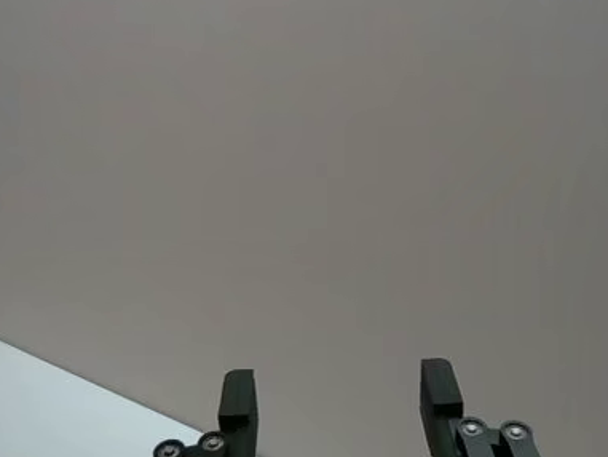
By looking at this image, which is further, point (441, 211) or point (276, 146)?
point (276, 146)

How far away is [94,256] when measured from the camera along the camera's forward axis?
616mm

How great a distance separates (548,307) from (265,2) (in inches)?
11.59

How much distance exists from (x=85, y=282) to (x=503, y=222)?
0.421m

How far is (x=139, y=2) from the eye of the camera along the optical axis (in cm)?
53.1

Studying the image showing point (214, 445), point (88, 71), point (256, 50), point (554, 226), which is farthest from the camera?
point (88, 71)

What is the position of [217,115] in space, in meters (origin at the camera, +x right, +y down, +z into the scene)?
(-0.069, -0.091, 0.508)

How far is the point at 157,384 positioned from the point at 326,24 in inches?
14.21

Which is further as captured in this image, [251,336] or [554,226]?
[251,336]

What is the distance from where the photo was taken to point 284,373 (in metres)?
0.510

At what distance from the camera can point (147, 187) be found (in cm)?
56.2

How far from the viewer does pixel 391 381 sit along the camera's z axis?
45.6 centimetres

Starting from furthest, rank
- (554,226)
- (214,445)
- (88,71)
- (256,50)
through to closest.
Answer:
(88,71)
(256,50)
(554,226)
(214,445)

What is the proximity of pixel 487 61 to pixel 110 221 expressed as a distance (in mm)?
377

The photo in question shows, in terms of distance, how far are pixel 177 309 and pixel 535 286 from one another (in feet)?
1.029

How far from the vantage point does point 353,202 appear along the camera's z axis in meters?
0.452

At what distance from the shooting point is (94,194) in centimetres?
60.2

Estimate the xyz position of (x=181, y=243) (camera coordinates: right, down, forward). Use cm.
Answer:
(-10.6, 1.3, 55.1)

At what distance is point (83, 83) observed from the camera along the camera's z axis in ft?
1.933

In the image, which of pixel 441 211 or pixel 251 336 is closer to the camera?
pixel 441 211

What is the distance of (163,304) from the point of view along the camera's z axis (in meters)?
0.574

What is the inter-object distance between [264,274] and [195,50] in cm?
19.0

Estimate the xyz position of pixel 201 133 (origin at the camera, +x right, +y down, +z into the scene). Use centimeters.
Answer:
(-8.4, -7.9, 51.9)
